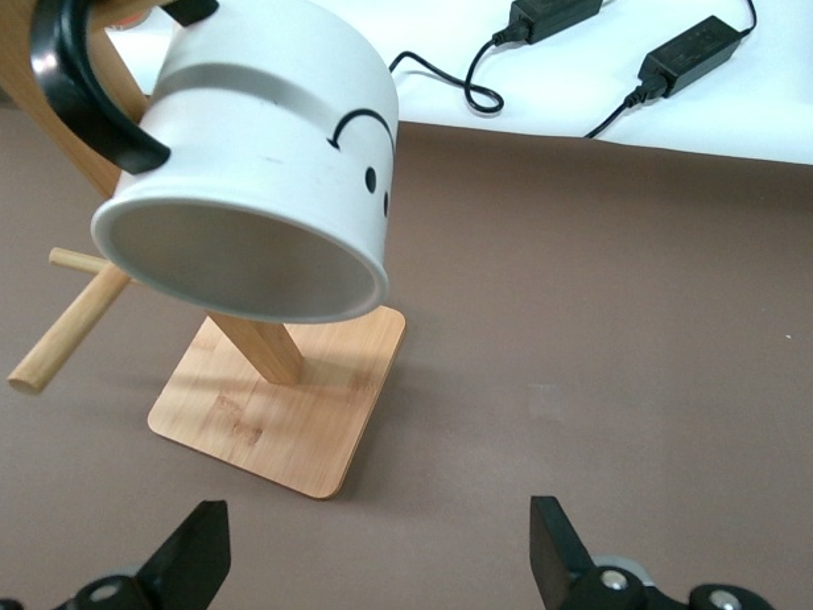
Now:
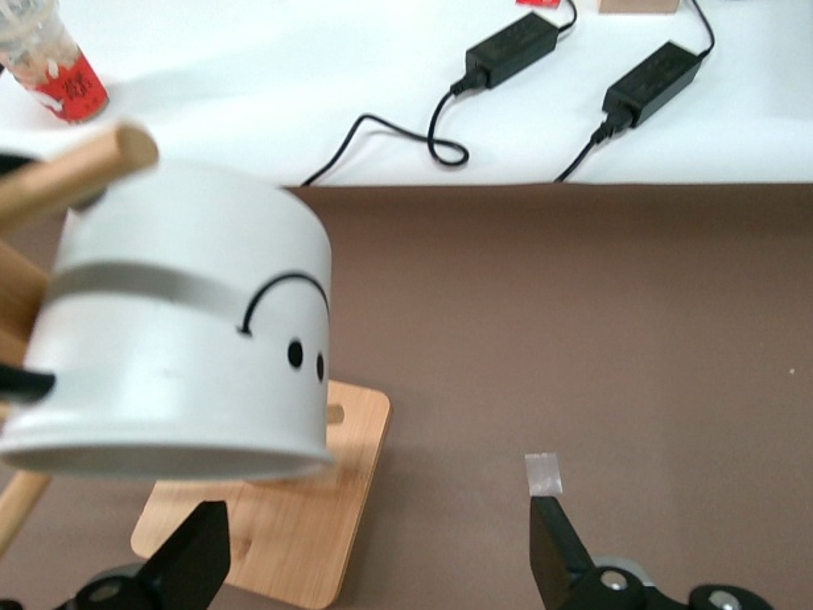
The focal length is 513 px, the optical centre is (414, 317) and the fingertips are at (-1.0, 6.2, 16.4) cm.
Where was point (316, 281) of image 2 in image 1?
[389, 130]
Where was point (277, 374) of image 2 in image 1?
[357, 189]
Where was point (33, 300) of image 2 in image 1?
[134, 109]
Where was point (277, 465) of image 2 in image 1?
[334, 297]
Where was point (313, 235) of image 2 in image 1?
[390, 88]
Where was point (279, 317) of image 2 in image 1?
[361, 142]
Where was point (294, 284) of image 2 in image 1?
[375, 122]
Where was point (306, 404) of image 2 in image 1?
[375, 226]
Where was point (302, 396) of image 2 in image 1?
[373, 218]
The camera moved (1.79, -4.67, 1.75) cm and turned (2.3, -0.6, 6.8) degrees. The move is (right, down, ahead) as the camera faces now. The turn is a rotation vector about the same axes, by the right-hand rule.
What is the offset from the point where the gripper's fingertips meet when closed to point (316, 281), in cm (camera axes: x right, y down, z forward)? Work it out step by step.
Same point in image 1: (389, 130)
Lens distortion: small
Without the rotation = (389, 130) rotated by (-2.3, 0.6, -6.8) degrees = (374, 157)
Disparity in y = 157 − 281 = -124 px
Pixels from centre = 157 − 317 = -160 px
Depth = (focal length × move down − pixels from centre × move ahead) / disparity = (513 × (-4.67) − (-160) × 1.75) / (-124) = (-2395.71 − (-280)) / (-124) = -2115.71 / (-124) = 17.1 cm
Right of the camera = (x − centre x) × depth / focal length = (316 − 414) × 17.1 / 513 = -3.3 cm
Down from the camera = (y − centre y) × depth / focal length = (281 − 317) × 17.1 / 513 = -1.2 cm
Offset = (right, down, depth) − fingertips = (-3.3, -1.2, 17.1) − (-1.0, 6.2, 16.4) = (-2.3, -7.4, 0.7) cm
Between the fingers? no
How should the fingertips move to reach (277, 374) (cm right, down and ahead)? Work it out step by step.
Same point in image 1: (357, 189)
Lens distortion: small
Without the rotation = (357, 189) rotated by (-2.3, 0.6, -6.8) degrees = (350, 218)
Disparity in y = 218 − 374 = -156 px
Pixels from centre = 218 − 317 = -99 px
Depth = (focal length × move down − pixels from centre × move ahead) / disparity = (513 × (-4.67) − (-99) × 1.75) / (-156) = (-2395.71 − (-173.25)) / (-156) = -2222.46 / (-156) = 14.2 cm
Right of the camera = (x − centre x) × depth / focal length = (277 − 414) × 14.2 / 513 = -3.8 cm
Down from the camera = (y − centre y) × depth / focal length = (374 − 317) × 14.2 / 513 = 1.6 cm
Offset = (right, down, depth) − fingertips = (-3.8, 1.6, 14.2) − (-1.0, 6.2, 16.4) = (-2.8, -4.6, -2.2) cm
Between the fingers? no
